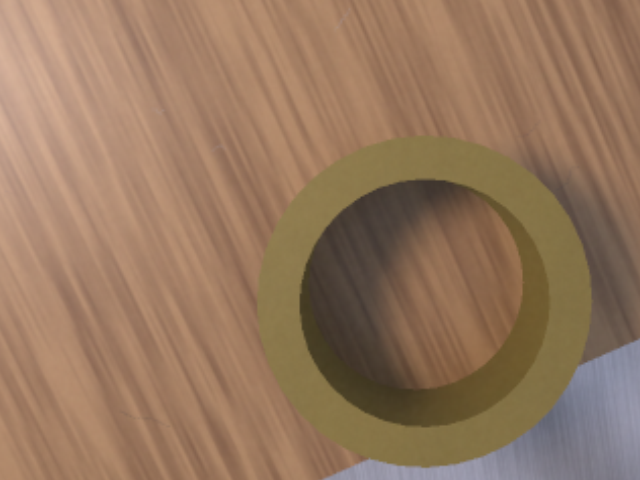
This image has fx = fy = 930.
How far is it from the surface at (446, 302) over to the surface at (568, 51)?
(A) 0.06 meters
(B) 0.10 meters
B
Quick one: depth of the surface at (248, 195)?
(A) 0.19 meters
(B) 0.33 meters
B
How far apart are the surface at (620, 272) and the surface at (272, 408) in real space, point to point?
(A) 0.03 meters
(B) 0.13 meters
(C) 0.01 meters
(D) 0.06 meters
B
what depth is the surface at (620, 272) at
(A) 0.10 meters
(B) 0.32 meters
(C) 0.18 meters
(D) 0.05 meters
B
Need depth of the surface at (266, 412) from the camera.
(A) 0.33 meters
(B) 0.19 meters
A
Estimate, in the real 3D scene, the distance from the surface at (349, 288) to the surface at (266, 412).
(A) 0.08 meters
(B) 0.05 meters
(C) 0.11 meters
B
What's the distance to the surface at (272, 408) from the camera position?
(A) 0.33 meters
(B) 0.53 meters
A
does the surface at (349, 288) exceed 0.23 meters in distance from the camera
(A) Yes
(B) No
A
